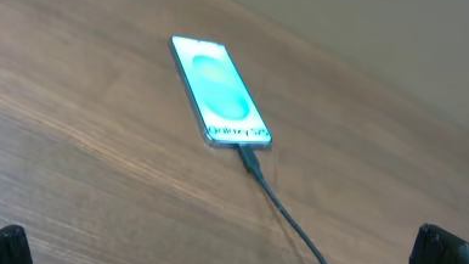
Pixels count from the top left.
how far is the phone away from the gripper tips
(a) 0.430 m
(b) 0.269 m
b
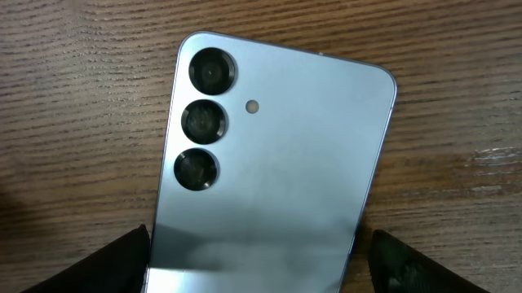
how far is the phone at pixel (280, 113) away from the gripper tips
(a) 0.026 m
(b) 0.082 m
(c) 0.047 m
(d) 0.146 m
c
